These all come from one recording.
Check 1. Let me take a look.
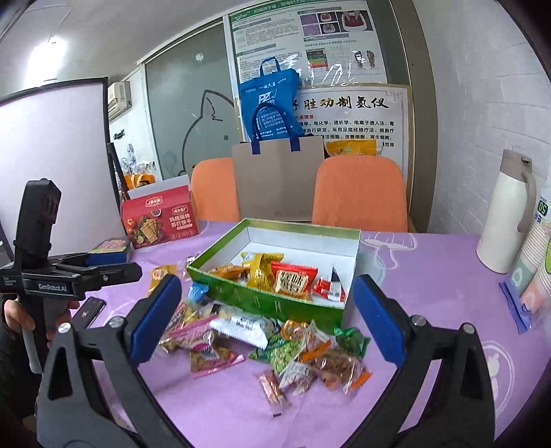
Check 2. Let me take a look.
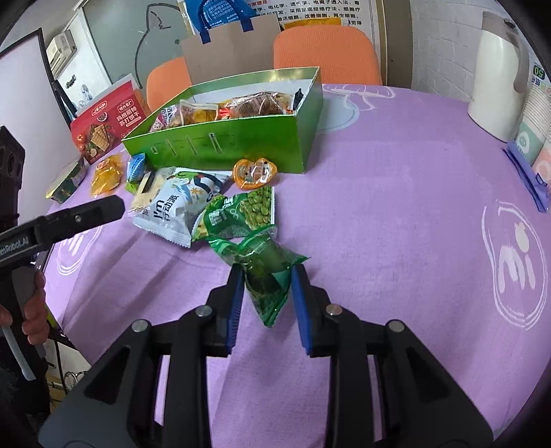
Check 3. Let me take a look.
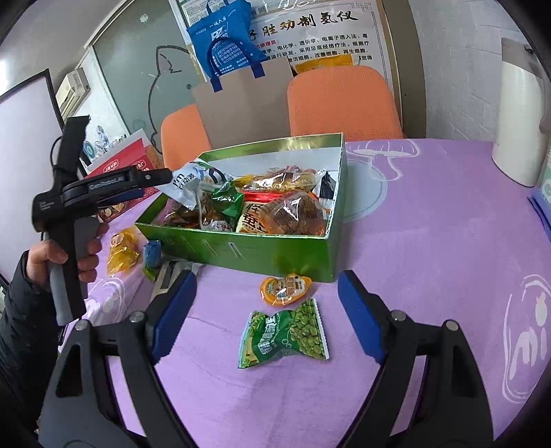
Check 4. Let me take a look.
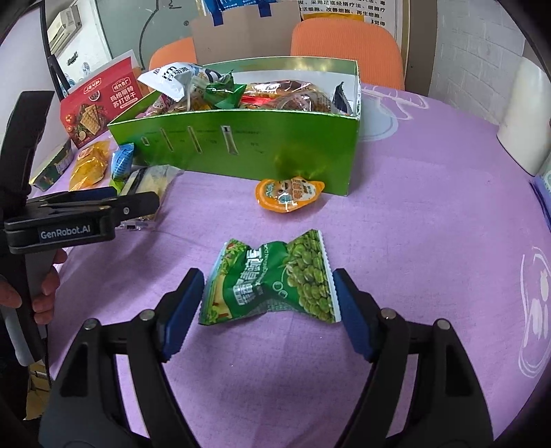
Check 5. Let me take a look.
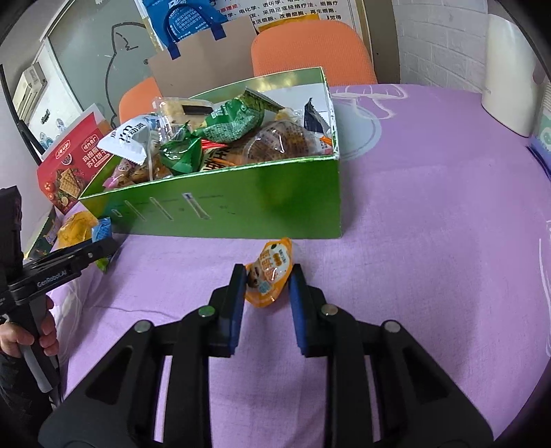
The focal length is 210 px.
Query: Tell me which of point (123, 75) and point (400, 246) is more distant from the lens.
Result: point (123, 75)
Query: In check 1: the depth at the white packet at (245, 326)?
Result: 23.8 centimetres
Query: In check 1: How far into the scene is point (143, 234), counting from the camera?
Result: 56.3 centimetres
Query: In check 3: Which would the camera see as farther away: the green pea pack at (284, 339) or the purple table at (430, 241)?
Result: the purple table
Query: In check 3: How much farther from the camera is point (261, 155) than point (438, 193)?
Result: 13.8 centimetres
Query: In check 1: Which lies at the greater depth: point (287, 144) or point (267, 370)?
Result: point (287, 144)
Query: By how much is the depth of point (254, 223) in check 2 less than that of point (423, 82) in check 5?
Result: 34.0 centimetres
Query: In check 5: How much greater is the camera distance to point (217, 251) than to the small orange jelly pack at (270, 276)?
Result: 5.4 centimetres
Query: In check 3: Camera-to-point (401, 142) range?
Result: 34.2 centimetres
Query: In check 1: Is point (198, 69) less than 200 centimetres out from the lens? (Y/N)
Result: Y
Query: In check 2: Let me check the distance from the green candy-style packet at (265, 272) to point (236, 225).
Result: 6.3 centimetres
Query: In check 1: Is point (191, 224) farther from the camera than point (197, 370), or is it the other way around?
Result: point (191, 224)
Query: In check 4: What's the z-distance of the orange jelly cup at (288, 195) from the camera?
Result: 14.4 centimetres
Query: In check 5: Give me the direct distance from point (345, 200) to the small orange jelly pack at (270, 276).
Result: 9.1 centimetres
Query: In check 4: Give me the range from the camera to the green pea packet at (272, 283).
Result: 10.1 centimetres
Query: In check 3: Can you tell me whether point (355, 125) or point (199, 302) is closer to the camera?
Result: point (199, 302)
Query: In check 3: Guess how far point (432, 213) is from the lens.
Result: 20.6 centimetres
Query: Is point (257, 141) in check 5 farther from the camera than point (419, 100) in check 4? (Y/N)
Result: N
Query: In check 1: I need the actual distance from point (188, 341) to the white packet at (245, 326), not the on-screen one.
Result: 8.2 centimetres
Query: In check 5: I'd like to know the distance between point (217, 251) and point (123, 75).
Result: 132.2 centimetres
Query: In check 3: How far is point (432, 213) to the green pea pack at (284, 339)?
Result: 22.8 centimetres
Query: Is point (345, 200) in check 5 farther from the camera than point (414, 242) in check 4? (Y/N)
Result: Y
